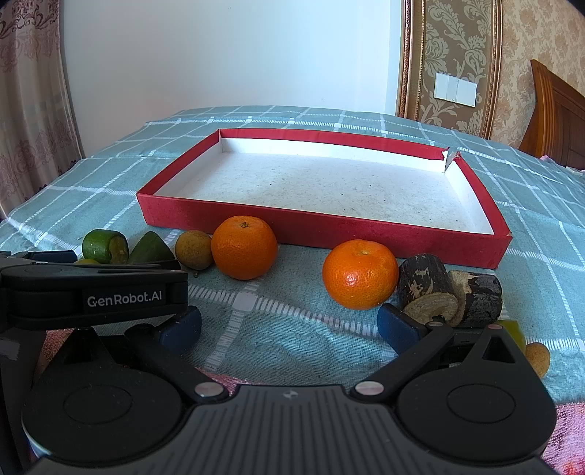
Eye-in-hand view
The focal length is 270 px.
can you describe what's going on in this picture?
a black gripper reaches over a bed or table covered in blue striped cloth, with round orange fruits, dark and green cut pieces and a shallow red tray with a white inside.

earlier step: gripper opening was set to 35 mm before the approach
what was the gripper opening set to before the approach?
it was set to 35 mm.

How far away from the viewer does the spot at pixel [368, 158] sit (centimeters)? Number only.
32.8

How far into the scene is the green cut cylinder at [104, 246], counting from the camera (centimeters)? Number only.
16.6

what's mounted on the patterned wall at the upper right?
it's a white switch plate.

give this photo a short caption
robot gripper facing produce and a tray

